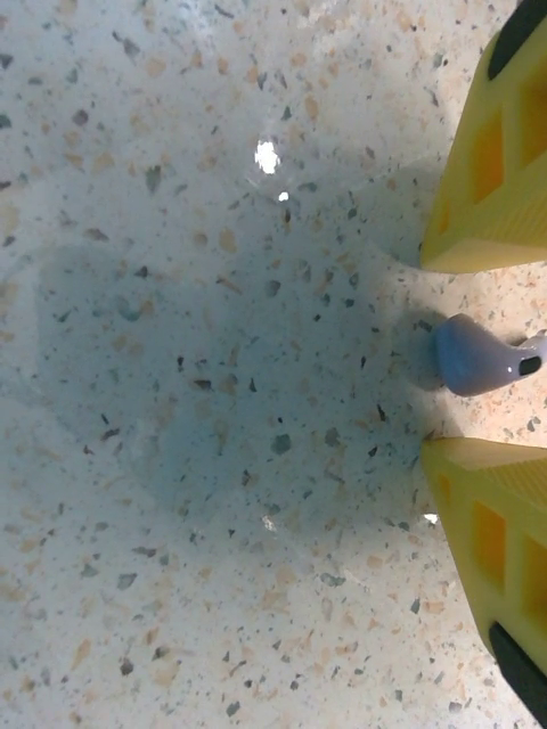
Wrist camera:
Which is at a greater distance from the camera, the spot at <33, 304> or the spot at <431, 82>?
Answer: spot at <431, 82>
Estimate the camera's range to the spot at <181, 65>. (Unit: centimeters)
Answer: 7.3
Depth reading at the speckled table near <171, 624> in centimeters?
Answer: 7.4
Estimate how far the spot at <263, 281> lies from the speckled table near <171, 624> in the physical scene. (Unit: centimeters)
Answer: 6.0
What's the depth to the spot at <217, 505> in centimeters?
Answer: 7.6
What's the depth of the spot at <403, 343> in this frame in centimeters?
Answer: 8.9
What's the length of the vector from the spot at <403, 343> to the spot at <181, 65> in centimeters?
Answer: 6.3
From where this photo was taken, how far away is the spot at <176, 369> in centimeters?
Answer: 7.4
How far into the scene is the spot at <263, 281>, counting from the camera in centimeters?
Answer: 7.9
